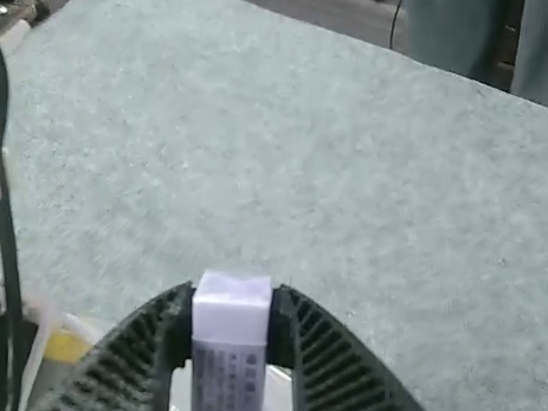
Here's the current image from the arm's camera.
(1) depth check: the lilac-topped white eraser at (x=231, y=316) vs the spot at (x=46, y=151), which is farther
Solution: spot at (x=46, y=151)
